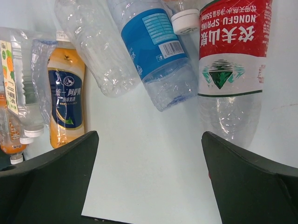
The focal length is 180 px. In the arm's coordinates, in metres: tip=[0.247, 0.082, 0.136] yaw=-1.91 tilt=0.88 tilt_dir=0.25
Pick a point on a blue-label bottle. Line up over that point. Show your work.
Blue-label bottle: pixel (156, 35)
Spot straight below the gripper: (200, 111)
Offset right in the image ≈ -0.031 m
Offset up in the image ≈ 0.091 m
Image right, in the arm's axes = (cos(yaw), sin(yaw)) = (cos(-1.91), sin(-1.91)) = (-0.333, -0.943)
Image up, in the arm's axes = (-sin(yaw), cos(yaw)) = (0.943, -0.333)
Move = offset right × image right + offset up × image up = -0.031 × (-0.333, -0.943) + 0.091 × (0.943, -0.333) = (0.096, -0.001) m
Target = tip + move = (0.247, 0.082) + (0.096, -0.001) = (0.343, 0.081) m
Length of the move = √(0.096² + (-0.001)²) = 0.096 m
Lined up before moving (within 0.02 m)? 0.096 ≥ 0.02, so no
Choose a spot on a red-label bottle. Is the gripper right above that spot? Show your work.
Red-label bottle: pixel (235, 42)
Spot straight below the gripper: (200, 111)
Offset right in the image ≈ 0.050 m
Offset up in the image ≈ 0.075 m
Image right, in the arm's axes = (cos(yaw), sin(yaw)) = (cos(-1.91), sin(-1.91)) = (-0.333, -0.943)
Image up, in the arm's axes = (-sin(yaw), cos(yaw)) = (0.943, -0.333)
Move = offset right × image right + offset up × image up = 0.050 × (-0.333, -0.943) + 0.075 × (0.943, -0.333) = (0.054, -0.072) m
Target = tip + move = (0.247, 0.082) + (0.054, -0.072) = (0.301, 0.010) m
Length of the move = √(0.054² + (-0.072)²) = 0.090 m
Lined up (within 0.02 m)? 0.090 ≥ 0.02, so no
